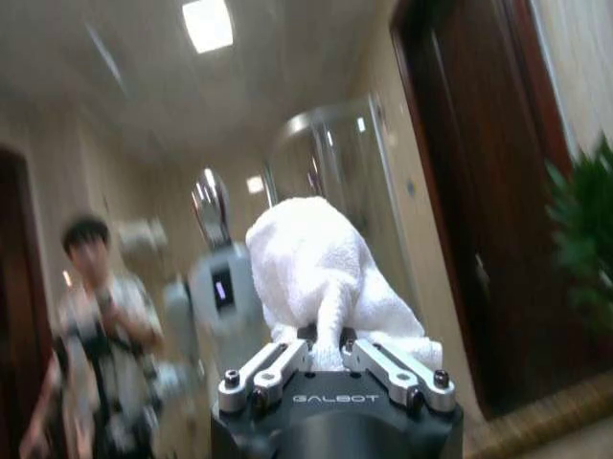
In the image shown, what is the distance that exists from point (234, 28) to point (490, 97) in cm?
140.3

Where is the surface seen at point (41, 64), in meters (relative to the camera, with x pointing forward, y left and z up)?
(1.601, 1.387, 0.649)

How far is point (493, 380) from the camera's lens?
1.565 m

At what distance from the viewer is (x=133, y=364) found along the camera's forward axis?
150.5 centimetres

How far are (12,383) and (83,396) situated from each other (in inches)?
19.86

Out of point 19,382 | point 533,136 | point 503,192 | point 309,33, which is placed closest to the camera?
point 533,136

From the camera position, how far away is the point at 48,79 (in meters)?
1.685

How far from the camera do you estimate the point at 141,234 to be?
2078mm

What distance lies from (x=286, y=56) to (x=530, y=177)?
5.293ft

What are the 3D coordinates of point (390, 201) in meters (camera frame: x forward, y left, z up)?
(2.268, -0.589, 0.170)

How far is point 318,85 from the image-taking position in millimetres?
2619

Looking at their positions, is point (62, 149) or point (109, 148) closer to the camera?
point (62, 149)

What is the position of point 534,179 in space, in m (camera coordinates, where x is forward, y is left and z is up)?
(1.172, -0.856, 0.150)

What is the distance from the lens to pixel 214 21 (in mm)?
1689

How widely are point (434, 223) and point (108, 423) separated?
5.883 feet

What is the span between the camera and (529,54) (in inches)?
38.54

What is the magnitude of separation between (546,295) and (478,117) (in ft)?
2.090

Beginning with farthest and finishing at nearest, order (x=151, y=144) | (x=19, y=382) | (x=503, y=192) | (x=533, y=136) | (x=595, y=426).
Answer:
(x=151, y=144) → (x=19, y=382) → (x=503, y=192) → (x=533, y=136) → (x=595, y=426)

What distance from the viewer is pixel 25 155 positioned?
177.4cm

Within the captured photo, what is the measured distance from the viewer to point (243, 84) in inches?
89.65

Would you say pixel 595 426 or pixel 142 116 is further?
pixel 142 116

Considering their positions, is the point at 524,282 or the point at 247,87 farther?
the point at 247,87

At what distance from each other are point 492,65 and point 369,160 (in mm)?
1104
